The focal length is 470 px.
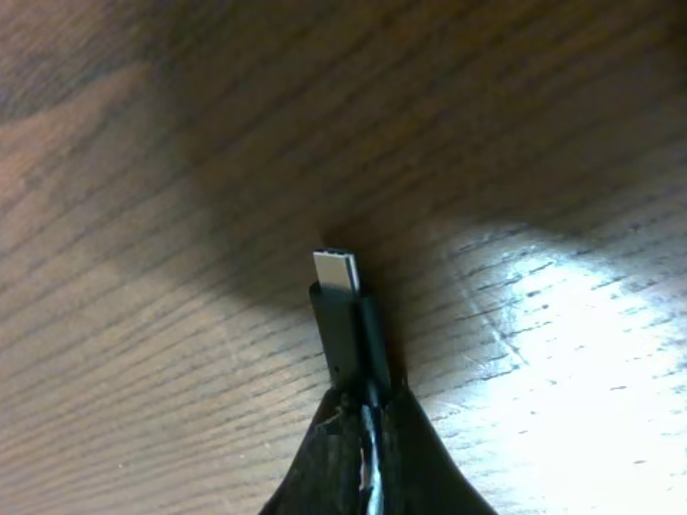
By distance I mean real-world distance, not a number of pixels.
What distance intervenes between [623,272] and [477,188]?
2.8cm

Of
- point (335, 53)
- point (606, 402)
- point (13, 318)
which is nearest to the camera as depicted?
point (335, 53)

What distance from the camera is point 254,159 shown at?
76 mm

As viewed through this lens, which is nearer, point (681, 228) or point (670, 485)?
point (681, 228)

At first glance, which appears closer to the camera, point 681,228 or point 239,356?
point 681,228

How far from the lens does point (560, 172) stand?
67mm

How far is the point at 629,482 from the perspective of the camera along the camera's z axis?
96 millimetres

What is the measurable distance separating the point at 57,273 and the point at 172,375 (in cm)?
3.3

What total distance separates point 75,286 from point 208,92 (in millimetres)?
55

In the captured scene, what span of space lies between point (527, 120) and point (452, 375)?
5.0 centimetres

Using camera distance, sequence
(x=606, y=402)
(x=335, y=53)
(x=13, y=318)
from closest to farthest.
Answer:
(x=335, y=53)
(x=606, y=402)
(x=13, y=318)

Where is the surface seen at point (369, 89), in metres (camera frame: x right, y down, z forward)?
(0.004, -0.024, 0.067)

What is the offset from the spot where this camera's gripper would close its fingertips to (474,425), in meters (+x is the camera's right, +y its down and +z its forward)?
(0.025, 0.001, 0.001)

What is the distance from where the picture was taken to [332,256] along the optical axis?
79mm

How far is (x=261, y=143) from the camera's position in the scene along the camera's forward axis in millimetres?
75

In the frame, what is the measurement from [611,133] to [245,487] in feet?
0.390

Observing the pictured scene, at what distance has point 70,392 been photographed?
0.119 metres

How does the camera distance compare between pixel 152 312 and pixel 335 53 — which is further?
pixel 152 312

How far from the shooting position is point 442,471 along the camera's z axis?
62 mm

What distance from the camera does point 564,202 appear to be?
0.227ft

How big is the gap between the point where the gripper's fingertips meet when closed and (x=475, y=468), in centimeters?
3.1

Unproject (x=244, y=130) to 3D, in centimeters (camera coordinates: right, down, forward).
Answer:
(-1.6, -2.0, 7.4)

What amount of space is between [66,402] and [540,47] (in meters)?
0.133

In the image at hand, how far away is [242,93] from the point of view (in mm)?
71

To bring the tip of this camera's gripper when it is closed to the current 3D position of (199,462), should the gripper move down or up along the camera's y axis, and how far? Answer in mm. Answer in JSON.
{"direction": "down", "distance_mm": 20}

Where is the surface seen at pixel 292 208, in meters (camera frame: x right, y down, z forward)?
(-0.009, -0.008, 0.079)

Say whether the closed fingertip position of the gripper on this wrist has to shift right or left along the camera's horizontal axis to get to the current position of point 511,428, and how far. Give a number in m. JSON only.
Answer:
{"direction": "right", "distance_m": 0.032}
